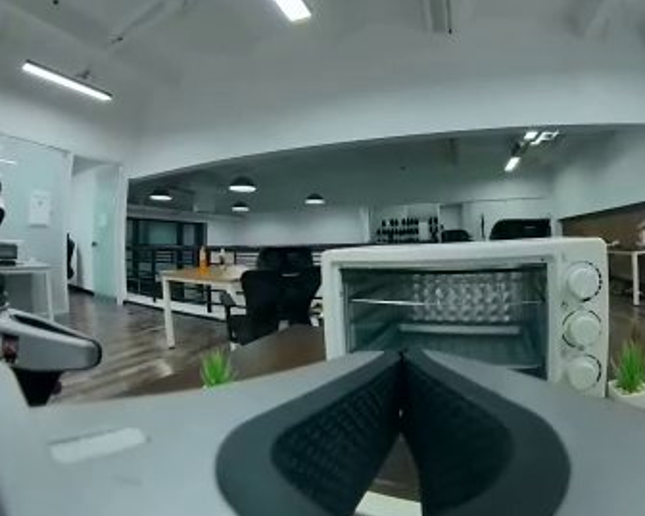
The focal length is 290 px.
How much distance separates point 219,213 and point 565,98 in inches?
216.23

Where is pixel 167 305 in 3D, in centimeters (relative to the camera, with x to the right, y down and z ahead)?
(-151.7, 48.9, 285.9)

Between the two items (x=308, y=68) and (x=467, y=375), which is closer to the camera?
(x=467, y=375)

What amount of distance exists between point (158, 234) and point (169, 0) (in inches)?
182.98

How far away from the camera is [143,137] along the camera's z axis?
420.6 cm

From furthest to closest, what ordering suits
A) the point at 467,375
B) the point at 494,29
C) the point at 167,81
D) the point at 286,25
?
the point at 167,81 → the point at 286,25 → the point at 494,29 → the point at 467,375

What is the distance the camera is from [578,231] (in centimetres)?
322.9

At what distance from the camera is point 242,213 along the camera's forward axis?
17.396 feet

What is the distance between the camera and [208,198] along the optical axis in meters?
5.368

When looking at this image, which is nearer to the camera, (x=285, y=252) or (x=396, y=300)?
(x=396, y=300)

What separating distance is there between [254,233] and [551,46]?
5.111m

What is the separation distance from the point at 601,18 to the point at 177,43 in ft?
15.173

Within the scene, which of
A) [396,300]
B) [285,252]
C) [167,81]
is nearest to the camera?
[396,300]

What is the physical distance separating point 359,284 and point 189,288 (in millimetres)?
5125

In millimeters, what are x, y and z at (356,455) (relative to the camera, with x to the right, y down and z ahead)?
(8, 65, 89)

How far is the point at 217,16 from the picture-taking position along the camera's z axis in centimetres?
249.9

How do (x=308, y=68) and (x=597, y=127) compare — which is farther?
(x=308, y=68)

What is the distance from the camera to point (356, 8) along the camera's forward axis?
7.458 feet

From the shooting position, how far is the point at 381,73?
2.568m

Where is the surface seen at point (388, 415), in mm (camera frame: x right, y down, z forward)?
(22, 60, 103)

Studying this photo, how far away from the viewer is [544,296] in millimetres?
327

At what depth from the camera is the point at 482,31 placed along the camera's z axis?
203.9 cm

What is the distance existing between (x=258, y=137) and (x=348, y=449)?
3.570 meters
